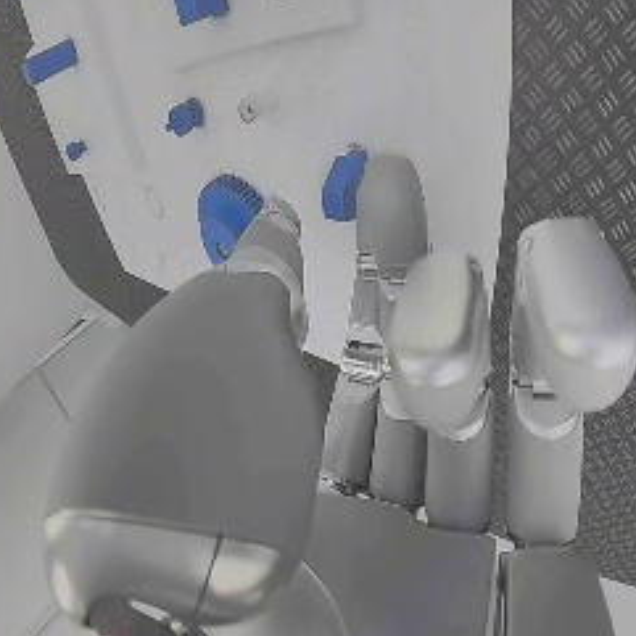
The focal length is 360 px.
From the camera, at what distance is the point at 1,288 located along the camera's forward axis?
119.5cm

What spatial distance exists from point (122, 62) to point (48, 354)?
70.88 inches

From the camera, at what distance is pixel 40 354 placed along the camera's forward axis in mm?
1415

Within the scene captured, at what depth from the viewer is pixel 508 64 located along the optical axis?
0.298 ft

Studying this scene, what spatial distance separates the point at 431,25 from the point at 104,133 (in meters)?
0.238

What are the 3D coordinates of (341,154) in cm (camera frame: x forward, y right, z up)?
(14.5, 1.0, 5.6)

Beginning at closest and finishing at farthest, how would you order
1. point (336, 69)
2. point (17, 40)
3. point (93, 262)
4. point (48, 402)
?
point (336, 69) → point (17, 40) → point (93, 262) → point (48, 402)

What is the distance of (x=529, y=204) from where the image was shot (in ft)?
0.388

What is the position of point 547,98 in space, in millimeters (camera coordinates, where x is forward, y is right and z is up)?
(94, 75, 56)

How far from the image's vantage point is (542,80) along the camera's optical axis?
92 millimetres

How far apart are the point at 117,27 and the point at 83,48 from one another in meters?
0.038

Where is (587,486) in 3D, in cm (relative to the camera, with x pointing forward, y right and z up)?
(17.1, 15.9, -8.2)

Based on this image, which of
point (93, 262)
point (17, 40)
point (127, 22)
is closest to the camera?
point (127, 22)

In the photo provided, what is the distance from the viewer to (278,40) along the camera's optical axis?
12.8 centimetres

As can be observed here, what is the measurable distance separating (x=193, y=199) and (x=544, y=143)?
205 mm

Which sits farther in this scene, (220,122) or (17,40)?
(17,40)

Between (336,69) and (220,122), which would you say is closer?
(336,69)

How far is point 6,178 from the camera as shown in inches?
45.57

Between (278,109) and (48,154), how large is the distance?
39.3 centimetres

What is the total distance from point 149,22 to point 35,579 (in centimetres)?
129.3

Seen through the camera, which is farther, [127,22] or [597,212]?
[127,22]

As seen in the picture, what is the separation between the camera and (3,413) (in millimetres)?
1232

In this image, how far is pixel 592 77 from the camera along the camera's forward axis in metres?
0.082
